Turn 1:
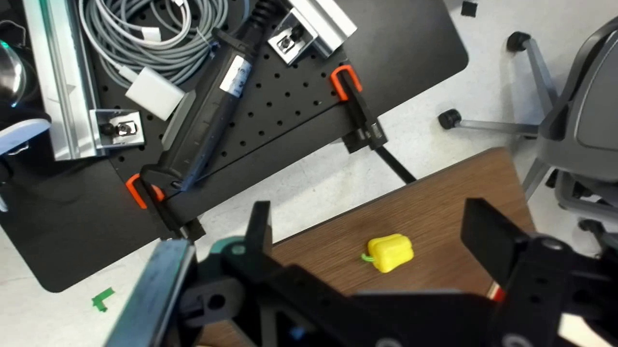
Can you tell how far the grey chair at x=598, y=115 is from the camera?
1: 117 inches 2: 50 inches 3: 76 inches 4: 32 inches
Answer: 4
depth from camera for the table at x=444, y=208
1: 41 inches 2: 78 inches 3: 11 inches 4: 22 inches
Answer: 4
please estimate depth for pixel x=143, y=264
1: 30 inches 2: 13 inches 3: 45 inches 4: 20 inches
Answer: 3
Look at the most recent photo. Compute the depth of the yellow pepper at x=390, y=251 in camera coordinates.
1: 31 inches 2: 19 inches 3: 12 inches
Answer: 2
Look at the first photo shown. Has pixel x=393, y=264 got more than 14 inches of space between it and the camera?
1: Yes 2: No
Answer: 1
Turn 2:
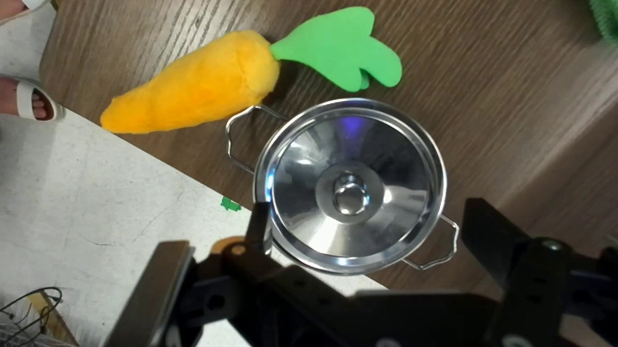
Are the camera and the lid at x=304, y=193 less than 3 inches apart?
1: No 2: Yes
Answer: 1
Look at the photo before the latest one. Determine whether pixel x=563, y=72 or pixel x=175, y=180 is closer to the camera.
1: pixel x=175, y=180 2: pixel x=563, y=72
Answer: 1
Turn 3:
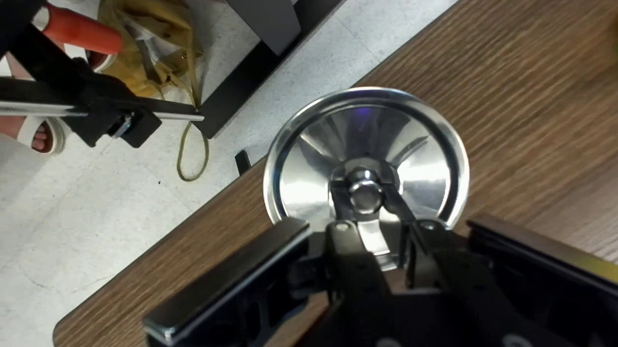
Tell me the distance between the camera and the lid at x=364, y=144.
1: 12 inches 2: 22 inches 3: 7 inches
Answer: 3
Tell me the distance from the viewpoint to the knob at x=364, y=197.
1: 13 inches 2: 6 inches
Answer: 2
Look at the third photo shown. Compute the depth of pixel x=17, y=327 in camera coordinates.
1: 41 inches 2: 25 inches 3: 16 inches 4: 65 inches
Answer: 1
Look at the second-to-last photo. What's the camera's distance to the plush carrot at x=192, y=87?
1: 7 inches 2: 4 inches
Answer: 1
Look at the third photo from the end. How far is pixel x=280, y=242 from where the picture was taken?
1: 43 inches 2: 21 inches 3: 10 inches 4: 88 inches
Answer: 2
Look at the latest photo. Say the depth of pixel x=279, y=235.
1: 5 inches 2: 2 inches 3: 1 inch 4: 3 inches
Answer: 1
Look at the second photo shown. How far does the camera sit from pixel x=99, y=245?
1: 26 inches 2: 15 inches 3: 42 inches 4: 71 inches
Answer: 3
